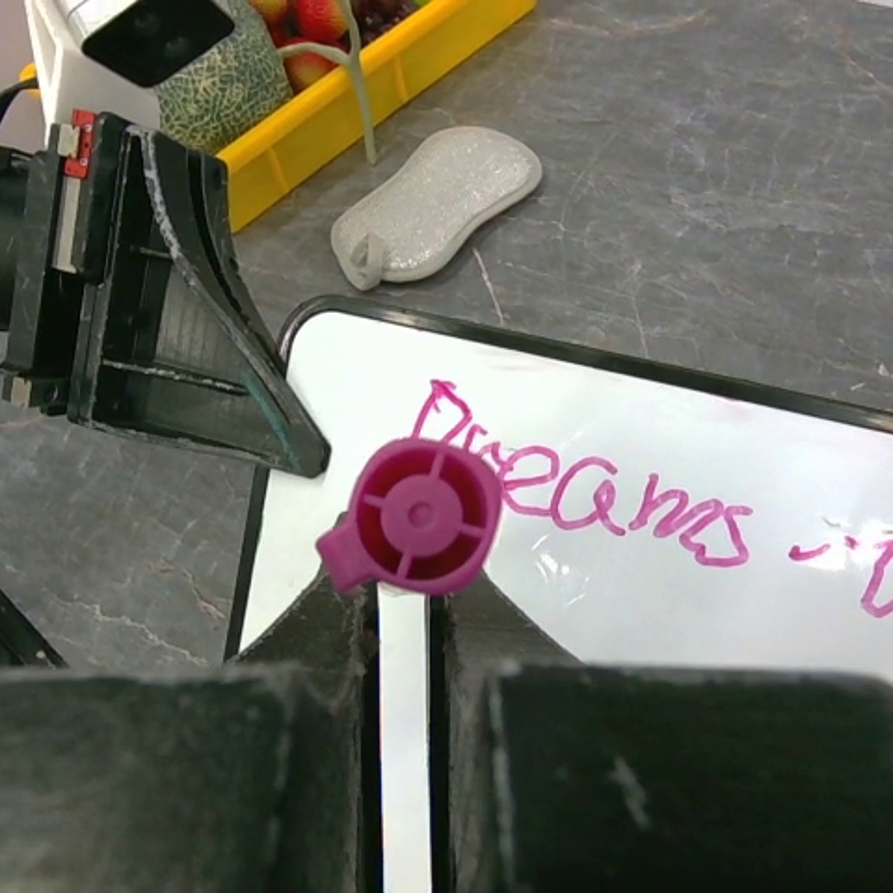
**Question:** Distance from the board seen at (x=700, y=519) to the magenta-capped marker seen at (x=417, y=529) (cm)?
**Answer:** 15 centimetres.

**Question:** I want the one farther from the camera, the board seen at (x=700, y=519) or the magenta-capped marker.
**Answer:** The board.

